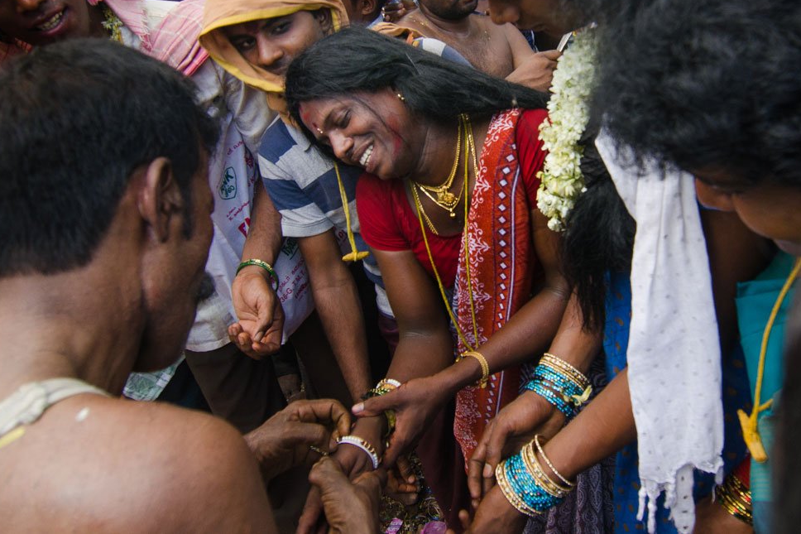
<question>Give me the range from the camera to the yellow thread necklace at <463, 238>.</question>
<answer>approximately 1424mm</answer>
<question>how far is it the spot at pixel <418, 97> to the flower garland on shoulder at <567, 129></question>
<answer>approximately 315mm</answer>
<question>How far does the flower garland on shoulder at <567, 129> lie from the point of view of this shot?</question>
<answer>approximately 1180mm</answer>
